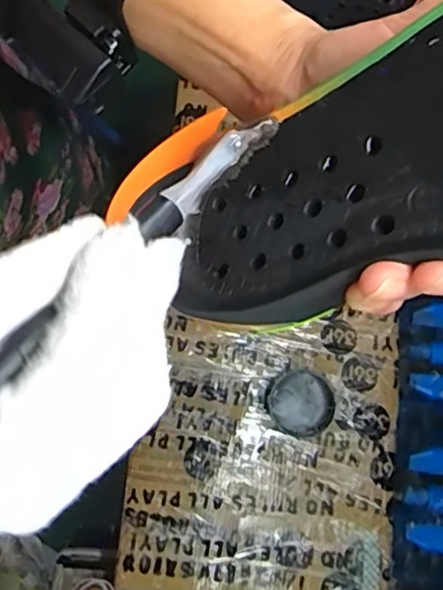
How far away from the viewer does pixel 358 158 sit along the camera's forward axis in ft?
0.718

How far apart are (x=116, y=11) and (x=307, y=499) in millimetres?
451

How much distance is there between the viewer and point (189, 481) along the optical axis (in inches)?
22.21

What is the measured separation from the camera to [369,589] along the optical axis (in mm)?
556

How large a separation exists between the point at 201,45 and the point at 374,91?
9.6 cm

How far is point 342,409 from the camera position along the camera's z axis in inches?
22.54

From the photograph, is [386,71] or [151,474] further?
[151,474]

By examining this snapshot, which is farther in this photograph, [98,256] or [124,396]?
[124,396]

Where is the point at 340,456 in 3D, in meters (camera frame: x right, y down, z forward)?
(0.110, 0.148, 0.570)

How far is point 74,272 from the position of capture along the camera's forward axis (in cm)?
19.0

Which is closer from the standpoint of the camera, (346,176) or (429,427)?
(346,176)

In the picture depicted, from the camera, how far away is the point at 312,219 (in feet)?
0.752

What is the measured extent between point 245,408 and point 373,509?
0.147 m

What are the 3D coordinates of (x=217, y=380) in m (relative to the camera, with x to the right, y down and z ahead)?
(-0.004, 0.081, 0.578)

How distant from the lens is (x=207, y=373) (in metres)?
0.580

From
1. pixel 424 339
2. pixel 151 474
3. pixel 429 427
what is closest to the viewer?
pixel 151 474

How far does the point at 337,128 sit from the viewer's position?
0.734ft

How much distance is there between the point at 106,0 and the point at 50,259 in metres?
0.154

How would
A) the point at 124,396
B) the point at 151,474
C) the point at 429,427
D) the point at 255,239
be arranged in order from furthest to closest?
the point at 429,427, the point at 151,474, the point at 255,239, the point at 124,396

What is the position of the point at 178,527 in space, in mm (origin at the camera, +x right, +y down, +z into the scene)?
(-39, 208, 559)

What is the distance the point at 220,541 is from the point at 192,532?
0.088 ft

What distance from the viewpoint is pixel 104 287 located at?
194mm

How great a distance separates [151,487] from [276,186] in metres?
0.396
